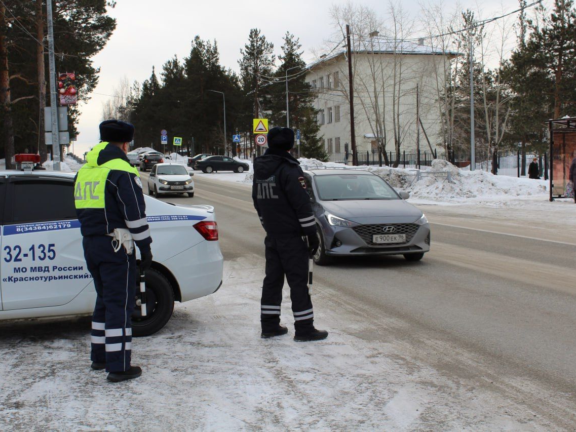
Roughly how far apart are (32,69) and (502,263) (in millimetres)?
37869

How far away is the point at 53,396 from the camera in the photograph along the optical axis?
4.41 metres

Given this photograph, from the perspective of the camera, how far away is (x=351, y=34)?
43.7 metres

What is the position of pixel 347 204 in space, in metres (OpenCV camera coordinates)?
(0.95, -0.18, 10.38)

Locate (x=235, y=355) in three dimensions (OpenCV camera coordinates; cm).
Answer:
(-43, 114, 534)

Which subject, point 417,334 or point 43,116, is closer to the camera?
point 417,334

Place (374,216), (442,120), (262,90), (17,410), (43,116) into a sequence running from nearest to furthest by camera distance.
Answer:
(17,410), (374,216), (43,116), (442,120), (262,90)

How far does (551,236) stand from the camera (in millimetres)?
13890

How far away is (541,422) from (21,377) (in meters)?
3.58

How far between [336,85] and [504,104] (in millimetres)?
14319

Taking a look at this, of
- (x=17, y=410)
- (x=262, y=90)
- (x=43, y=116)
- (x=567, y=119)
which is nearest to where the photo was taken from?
(x=17, y=410)

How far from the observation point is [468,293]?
25.9ft

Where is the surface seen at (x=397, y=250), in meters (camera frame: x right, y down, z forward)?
(1.66, 0.53, 9.89)

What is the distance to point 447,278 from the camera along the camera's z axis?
29.2ft

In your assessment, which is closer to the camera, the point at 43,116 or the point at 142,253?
the point at 142,253

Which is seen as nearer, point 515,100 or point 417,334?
point 417,334

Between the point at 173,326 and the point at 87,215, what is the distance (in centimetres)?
200

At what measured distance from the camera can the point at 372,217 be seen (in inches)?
386

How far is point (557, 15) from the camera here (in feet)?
127

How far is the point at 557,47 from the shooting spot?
1527 inches

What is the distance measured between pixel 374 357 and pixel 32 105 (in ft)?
154

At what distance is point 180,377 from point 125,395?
18.1 inches

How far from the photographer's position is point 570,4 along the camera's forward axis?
38.6 m
